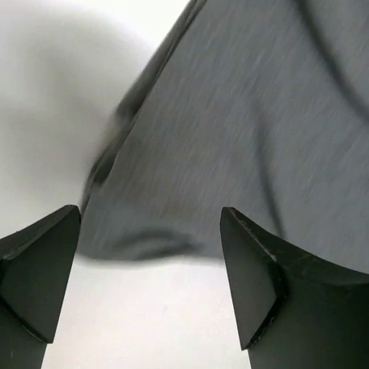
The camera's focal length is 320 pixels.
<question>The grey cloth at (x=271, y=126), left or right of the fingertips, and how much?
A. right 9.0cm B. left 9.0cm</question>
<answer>A</answer>
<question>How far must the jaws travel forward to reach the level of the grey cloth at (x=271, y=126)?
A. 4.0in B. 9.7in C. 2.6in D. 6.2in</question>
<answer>A</answer>
